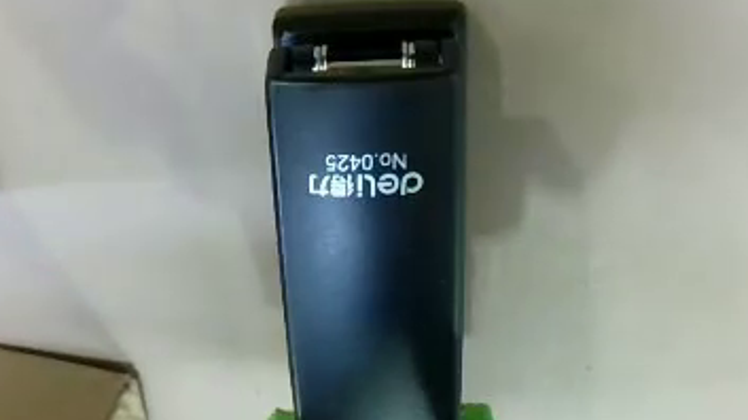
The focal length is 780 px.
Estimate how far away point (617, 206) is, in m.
0.143
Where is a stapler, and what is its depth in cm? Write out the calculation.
Pixel: (367, 276)
Endpoints: (284, 314), (462, 313)
Size in pixels = sqrt((462 - 284)^2 + (314 - 313)^2) = 178 px
Physical size: about 2.7 cm
Depth = focal length * physical size / size in pixels = 780 * 2.7 / 178 = 11.8 cm
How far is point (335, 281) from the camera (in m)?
0.114
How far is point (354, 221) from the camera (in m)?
0.110
